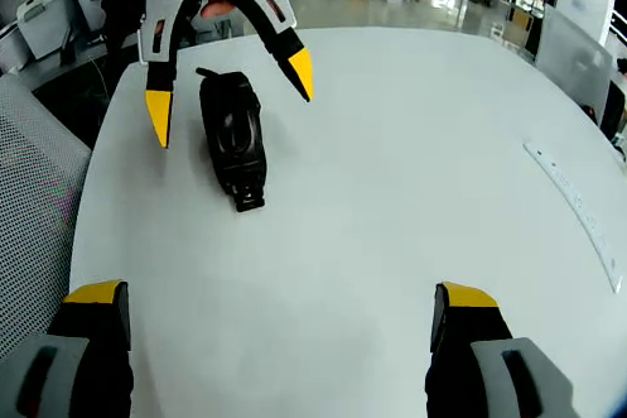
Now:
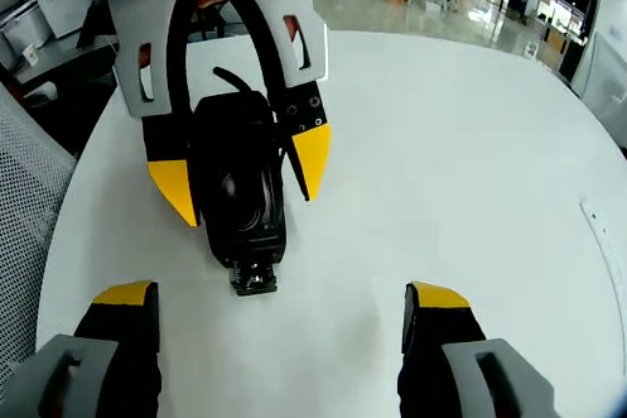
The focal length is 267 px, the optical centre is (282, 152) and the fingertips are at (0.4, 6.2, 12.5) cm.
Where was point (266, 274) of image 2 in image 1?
[256, 190]
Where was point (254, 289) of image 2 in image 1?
[248, 204]
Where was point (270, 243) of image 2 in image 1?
[255, 165]
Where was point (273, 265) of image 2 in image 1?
[260, 187]
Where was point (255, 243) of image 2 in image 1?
[246, 165]
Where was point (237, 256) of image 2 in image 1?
[235, 180]
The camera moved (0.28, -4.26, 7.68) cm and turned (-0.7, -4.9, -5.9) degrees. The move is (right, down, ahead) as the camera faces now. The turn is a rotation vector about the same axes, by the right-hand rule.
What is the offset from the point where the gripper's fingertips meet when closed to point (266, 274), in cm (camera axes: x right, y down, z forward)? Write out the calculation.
In image 1: (256, 190)
Lens distortion: too large to triangulate
Depth ≈ 14.1 cm
Right of the camera ≈ -0.9 cm
Down from the camera ≈ 6.9 cm
Offset = (right, down, depth) − fingertips = (-0.9, 6.9, 14.1) − (0.4, 6.2, 12.5) = (-1.3, 0.7, 1.6) cm
If I closed now, would that point be between the fingertips? no
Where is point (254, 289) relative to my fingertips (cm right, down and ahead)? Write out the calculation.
In image 1: (248, 204)
Lens distortion: too large to triangulate
Depth ≈ 13.8 cm
Right of the camera ≈ -1.6 cm
Down from the camera ≈ 7.8 cm
Offset = (right, down, depth) − fingertips = (-1.6, 7.8, 13.8) − (0.4, 6.2, 12.5) = (-2.0, 1.6, 1.3) cm
If I closed now, would that point be between the fingertips? maybe
